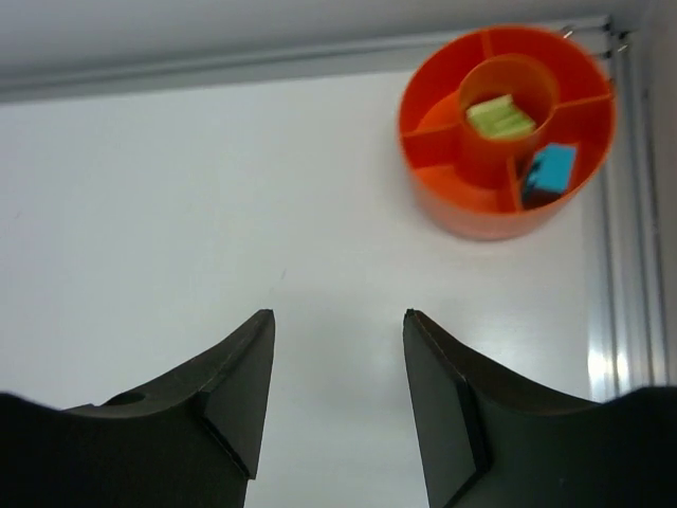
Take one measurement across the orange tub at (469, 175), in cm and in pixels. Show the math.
Real size ≈ 14.9 cm
Edge pixels: (432, 57), (571, 197)
Size in pixels = √((571 - 432)² + (197 - 57)²) = 197 px
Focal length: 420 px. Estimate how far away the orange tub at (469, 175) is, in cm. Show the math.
Depth = focal length · real size / size in pixels = 420 · 14.9 / 197 = 31.8 cm
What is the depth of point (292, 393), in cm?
38.3
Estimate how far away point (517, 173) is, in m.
0.306
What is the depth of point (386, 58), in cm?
44.6
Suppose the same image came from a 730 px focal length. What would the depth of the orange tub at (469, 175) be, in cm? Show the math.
Depth = focal length · real size / size in pixels = 730 · 14.9 / 197 = 55.2 cm
